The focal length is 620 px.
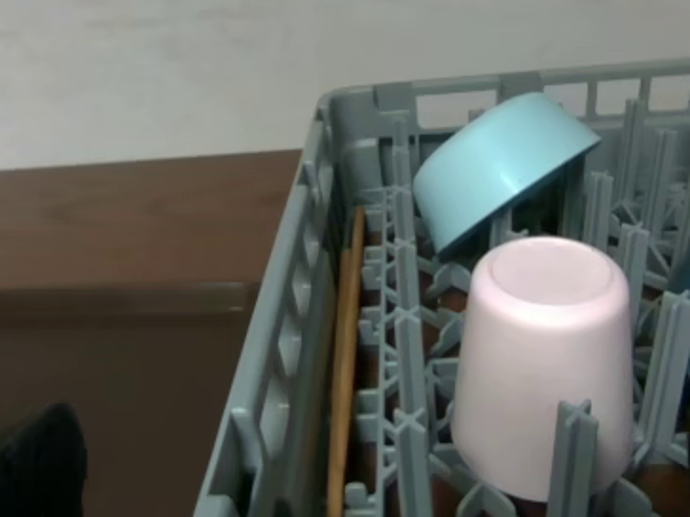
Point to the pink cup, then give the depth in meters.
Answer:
[539, 362], 0.213 meters

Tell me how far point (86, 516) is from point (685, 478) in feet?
0.880

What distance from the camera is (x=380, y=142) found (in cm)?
48.3

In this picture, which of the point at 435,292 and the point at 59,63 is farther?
the point at 59,63

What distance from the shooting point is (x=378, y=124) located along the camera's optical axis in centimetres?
47.4

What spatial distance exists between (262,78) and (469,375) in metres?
0.435

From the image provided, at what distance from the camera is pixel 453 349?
1.121 feet

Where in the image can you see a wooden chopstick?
(344, 379)

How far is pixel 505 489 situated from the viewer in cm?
24.6

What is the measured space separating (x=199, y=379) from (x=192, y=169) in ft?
1.013

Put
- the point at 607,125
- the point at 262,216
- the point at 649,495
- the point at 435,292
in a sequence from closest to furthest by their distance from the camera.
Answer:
the point at 649,495 → the point at 435,292 → the point at 607,125 → the point at 262,216

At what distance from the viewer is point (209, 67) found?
0.592 metres

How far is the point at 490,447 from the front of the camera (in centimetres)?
24.2

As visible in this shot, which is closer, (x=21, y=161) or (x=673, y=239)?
(x=673, y=239)

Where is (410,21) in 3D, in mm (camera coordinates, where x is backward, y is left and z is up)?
(-550, -60, 217)

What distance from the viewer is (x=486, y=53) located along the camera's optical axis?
558 mm

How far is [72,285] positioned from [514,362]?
36.1 centimetres

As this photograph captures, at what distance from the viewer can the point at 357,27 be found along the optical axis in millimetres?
558

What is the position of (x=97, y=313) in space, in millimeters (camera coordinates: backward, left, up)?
(-429, 168, -37)
